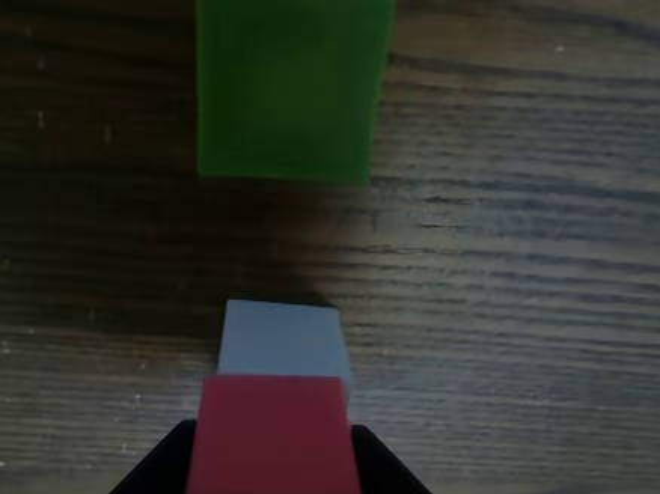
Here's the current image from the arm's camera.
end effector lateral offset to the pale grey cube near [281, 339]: right by 0.2 centimetres
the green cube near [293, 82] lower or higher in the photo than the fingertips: higher
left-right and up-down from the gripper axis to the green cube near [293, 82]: right by 0.3 centimetres, up by 6.9 centimetres
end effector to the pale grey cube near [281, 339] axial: 1.5 centimetres
